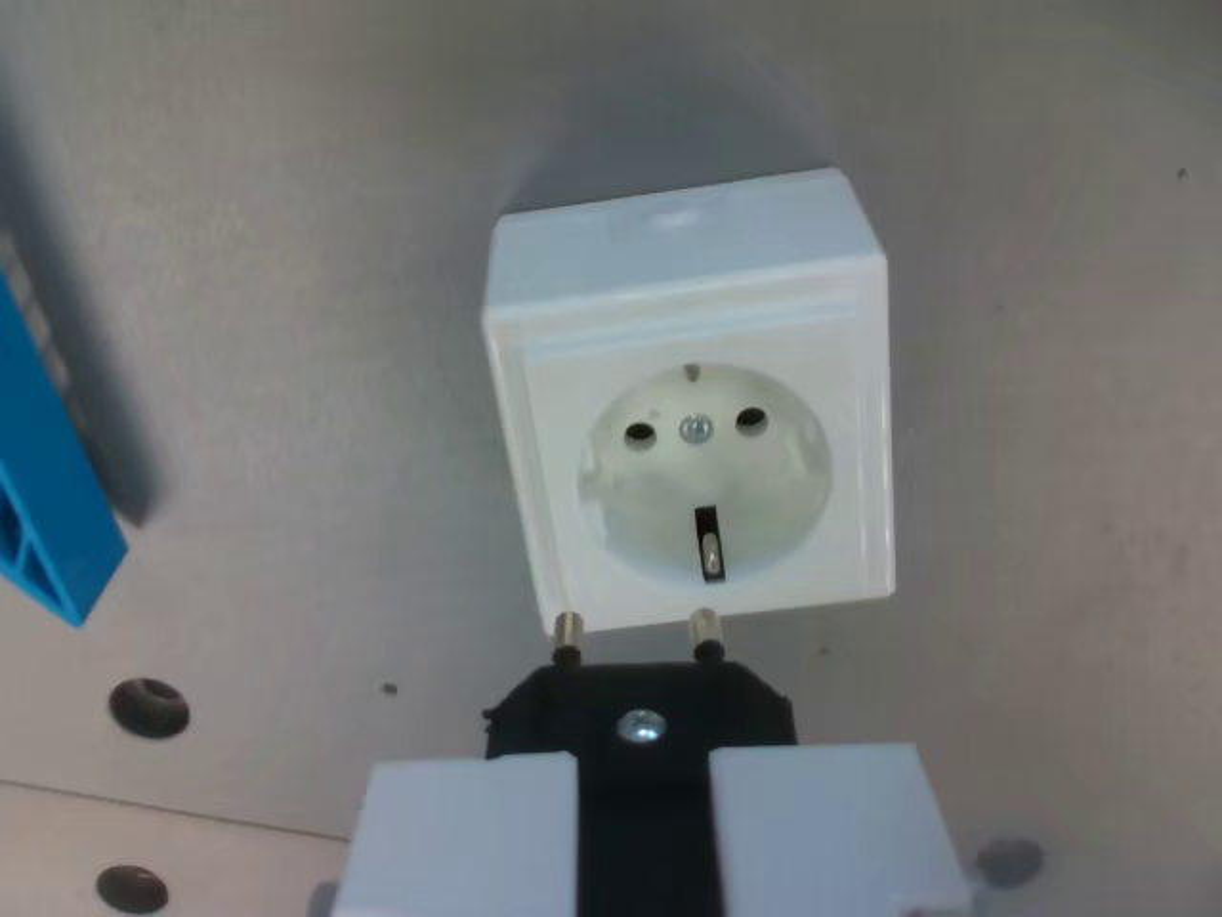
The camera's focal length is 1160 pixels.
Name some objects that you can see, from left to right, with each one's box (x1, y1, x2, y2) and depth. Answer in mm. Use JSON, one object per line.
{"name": "blue plastic part", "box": [0, 273, 126, 627], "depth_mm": 213}
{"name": "white power socket", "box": [483, 170, 894, 630], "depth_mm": 190}

